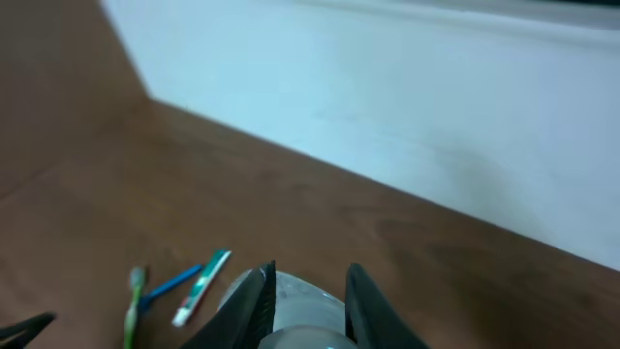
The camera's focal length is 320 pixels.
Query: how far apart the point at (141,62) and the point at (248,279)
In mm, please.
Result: 964
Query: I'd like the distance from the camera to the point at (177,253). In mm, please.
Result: 614
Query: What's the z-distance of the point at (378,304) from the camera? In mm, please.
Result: 67
